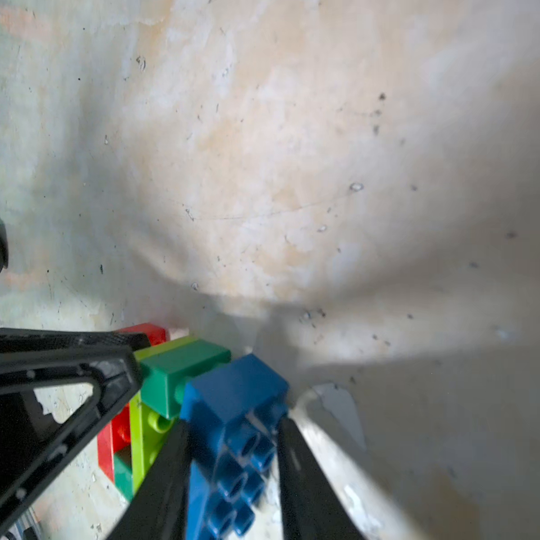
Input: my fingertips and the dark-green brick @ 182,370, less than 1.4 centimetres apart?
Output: No
